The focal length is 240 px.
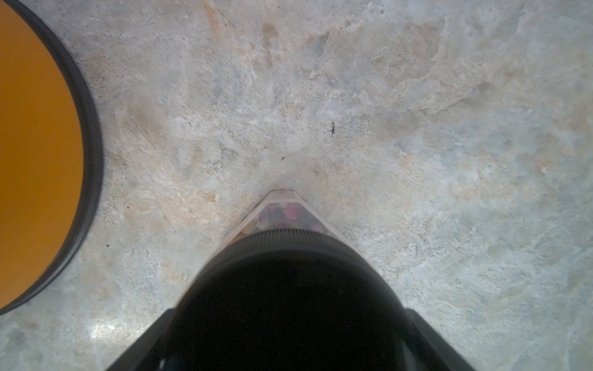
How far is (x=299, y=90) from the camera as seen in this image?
164 mm

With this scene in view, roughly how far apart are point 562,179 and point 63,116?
347 mm

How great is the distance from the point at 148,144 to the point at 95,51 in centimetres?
6.2

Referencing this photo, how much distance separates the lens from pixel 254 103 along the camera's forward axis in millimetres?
162

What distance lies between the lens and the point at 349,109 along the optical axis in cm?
16.8

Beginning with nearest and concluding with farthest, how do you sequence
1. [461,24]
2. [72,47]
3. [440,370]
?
[440,370]
[72,47]
[461,24]

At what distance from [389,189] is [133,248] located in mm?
178

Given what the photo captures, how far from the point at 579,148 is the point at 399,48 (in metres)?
0.157

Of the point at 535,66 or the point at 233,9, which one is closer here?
the point at 233,9

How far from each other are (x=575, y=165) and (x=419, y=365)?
213mm

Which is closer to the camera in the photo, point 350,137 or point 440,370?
point 440,370

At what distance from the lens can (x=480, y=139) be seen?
7.03 inches

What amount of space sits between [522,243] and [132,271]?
0.925 ft

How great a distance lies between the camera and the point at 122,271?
16.1cm

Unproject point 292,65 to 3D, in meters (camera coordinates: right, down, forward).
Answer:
(-0.003, -0.075, 0.163)

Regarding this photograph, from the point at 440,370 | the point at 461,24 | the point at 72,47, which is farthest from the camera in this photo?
the point at 461,24

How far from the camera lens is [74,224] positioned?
0.153m

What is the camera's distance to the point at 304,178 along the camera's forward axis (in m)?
0.169

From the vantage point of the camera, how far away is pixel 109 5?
0.493 feet

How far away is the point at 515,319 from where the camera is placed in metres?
0.189

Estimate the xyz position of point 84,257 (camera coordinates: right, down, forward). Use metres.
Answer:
(-0.138, 0.044, 0.158)

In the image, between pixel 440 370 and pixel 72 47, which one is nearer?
pixel 440 370

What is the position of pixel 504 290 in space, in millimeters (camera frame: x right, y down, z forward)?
(158, 74, 187)
